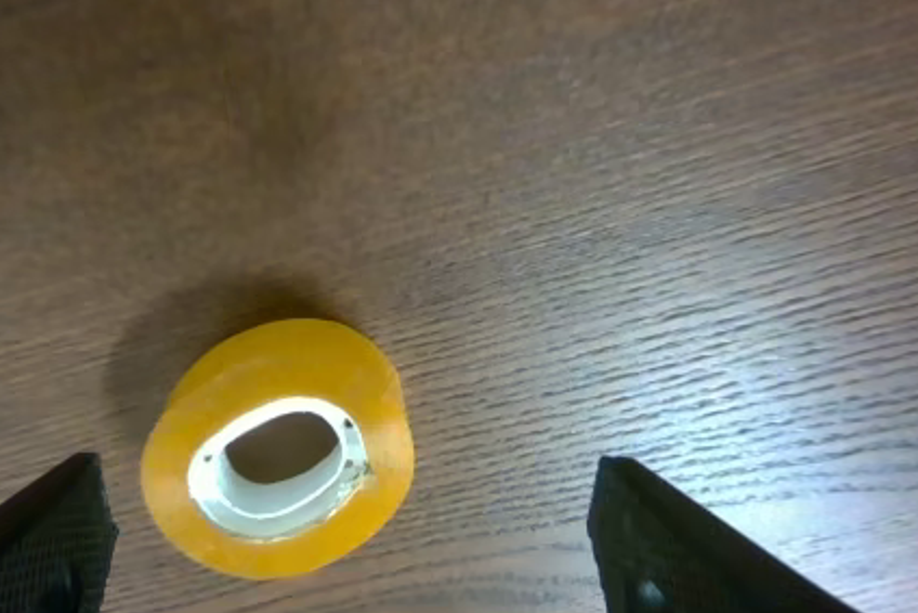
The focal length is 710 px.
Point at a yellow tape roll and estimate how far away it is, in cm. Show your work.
Location: (258, 529)
Endpoints: (142, 479), (404, 422)
Apparent size = sqrt((404 - 142)^2 + (479 - 422)^2) = 268 px
Real size: about 5.6 cm
Distance from the camera = focal length * real size / apparent size = 710 * 5.6 / 268 = 14.8 cm
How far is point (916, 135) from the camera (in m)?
0.150
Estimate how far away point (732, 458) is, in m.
0.168
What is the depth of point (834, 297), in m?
0.159
